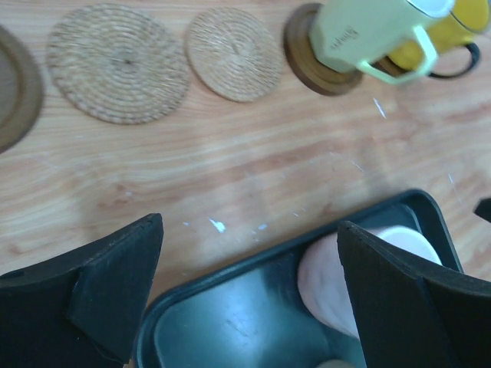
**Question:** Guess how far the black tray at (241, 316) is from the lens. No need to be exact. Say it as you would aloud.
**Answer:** ten inches

